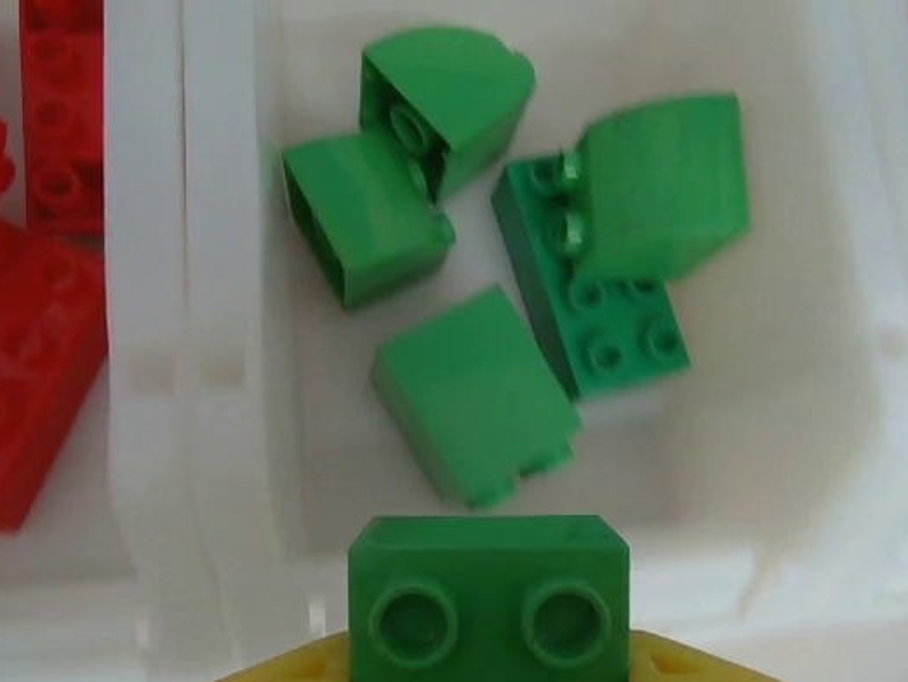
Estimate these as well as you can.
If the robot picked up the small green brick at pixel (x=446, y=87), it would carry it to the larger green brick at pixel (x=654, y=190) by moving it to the right in the frame.
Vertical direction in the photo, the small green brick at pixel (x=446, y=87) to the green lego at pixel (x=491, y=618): down.
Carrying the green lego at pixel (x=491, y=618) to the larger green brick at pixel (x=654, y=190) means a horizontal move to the right in the frame.
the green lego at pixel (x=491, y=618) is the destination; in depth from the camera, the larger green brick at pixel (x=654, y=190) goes closer
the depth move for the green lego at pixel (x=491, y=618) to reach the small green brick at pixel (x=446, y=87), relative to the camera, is farther
